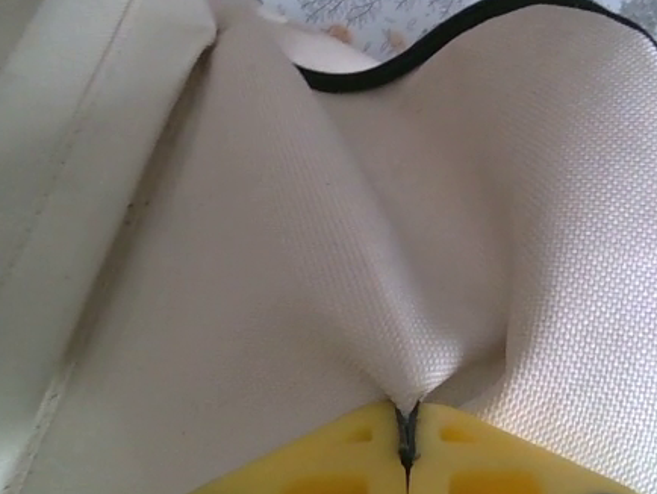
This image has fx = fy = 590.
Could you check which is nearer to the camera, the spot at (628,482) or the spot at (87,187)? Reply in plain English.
From the camera's viewpoint, the closer of the spot at (628,482) and the spot at (87,187) is the spot at (628,482).
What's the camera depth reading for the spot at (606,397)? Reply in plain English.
The camera is separated from the spot at (606,397) by 0.087 meters.
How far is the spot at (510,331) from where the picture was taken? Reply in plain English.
Judging by eye, the spot at (510,331) is 0.092 meters from the camera.
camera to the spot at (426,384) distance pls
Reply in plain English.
The camera sees the spot at (426,384) at a depth of 0.092 meters.
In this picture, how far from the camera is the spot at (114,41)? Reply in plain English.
The depth of the spot at (114,41) is 0.197 meters.
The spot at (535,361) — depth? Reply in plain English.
The depth of the spot at (535,361) is 0.088 meters.
